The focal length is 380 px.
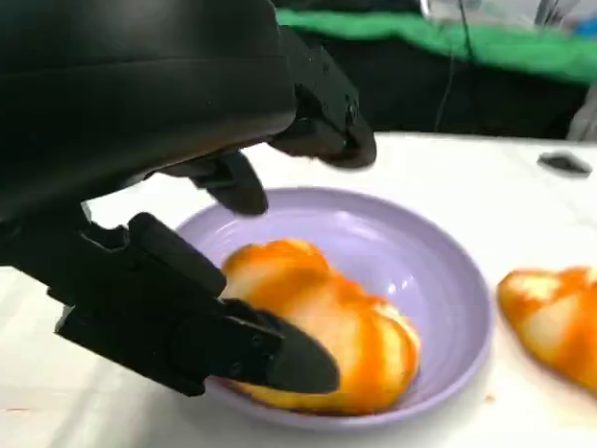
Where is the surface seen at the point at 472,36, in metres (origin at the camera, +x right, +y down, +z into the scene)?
(0.331, -0.357, 0.710)

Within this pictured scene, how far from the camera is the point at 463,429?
0.175 m

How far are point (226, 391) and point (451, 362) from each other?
0.374 feet

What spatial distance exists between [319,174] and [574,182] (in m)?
0.288

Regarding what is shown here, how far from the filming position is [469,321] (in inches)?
8.25

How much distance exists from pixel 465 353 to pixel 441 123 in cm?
65.1

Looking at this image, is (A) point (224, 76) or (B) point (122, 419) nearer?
(A) point (224, 76)

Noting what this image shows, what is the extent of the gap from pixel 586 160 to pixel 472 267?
37.2cm

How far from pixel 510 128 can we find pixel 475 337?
0.696 m

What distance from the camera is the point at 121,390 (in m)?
0.183

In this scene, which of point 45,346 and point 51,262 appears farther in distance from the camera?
point 45,346

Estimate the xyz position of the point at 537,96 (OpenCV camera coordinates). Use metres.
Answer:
(0.460, -0.248, 0.719)

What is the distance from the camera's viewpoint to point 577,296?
0.198m

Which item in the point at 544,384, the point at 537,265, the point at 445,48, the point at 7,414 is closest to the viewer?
the point at 7,414

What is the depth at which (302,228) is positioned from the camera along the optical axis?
11.47 inches

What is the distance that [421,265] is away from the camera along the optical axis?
257 millimetres

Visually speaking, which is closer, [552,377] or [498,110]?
[552,377]

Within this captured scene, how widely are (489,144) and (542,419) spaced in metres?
0.408

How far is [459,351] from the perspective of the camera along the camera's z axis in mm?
197

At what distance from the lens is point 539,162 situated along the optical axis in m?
0.458

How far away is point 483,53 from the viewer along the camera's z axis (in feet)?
2.254

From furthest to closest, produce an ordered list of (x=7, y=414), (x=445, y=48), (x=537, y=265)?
(x=445, y=48), (x=537, y=265), (x=7, y=414)

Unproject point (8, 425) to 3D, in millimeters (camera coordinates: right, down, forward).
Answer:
(-129, 90, 167)
